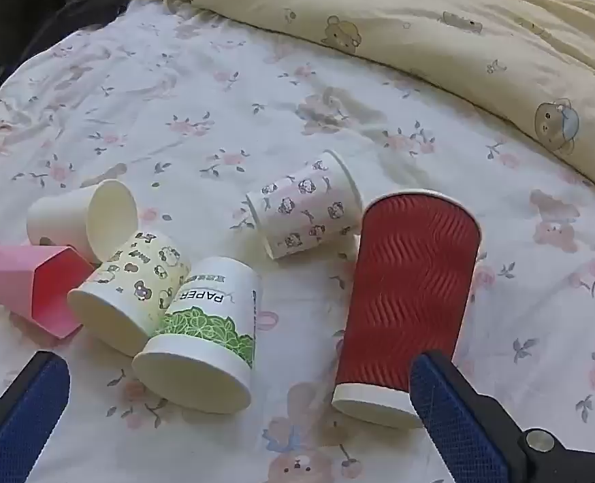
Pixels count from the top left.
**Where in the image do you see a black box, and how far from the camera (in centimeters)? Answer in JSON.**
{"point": null, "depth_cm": null}

**Locate a red ribbed cup and estimate the distance from the camera (centimeters). Answer in JSON.**
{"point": [406, 307], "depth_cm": 23.0}

**Find a white-and-green paper cup and give the pixel. Answer in JSON.**
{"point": [208, 335]}

**At which pixel can you see the cream bear-print quilt, and how far away, in centimeters? Answer in JSON.**
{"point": [529, 8], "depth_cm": 47.1}

**I want to know how far the white cup at (79, 215) is from the camera. (in centimeters) Answer in JSON.**
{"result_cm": 28.2}

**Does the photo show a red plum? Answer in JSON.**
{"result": false}

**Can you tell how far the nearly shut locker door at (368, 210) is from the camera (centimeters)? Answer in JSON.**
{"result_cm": null}

